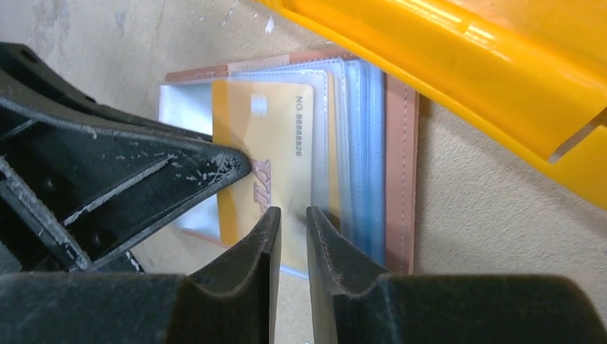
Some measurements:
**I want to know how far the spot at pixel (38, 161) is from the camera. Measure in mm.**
140mm

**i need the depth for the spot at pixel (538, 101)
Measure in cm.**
7.0cm

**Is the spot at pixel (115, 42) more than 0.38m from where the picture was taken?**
no

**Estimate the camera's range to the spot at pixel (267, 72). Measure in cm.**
16.0cm

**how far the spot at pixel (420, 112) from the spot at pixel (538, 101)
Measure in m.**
0.058m

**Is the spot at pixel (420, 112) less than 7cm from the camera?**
no

